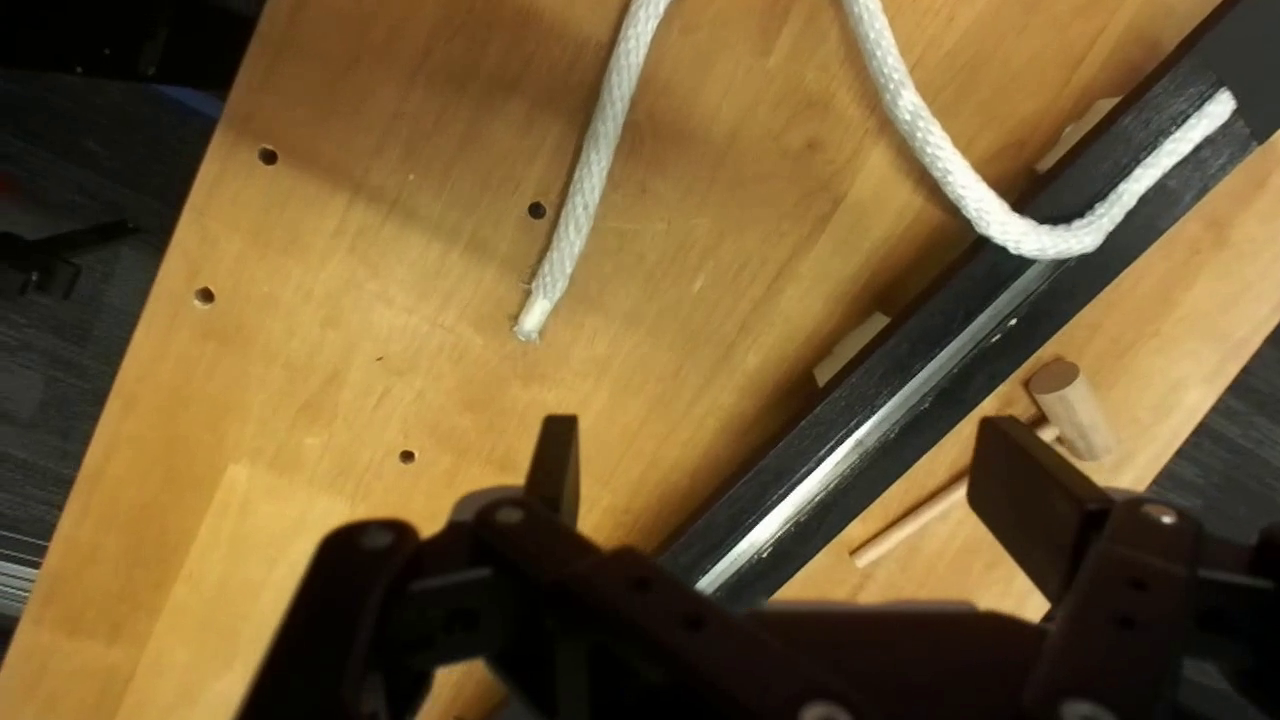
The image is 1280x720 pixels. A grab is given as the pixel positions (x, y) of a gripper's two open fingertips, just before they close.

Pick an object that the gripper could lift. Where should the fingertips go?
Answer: [[1028, 279], [1052, 199]]

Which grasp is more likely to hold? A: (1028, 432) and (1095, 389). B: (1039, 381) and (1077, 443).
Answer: A

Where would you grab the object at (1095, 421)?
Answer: [[1026, 443], [1102, 378]]

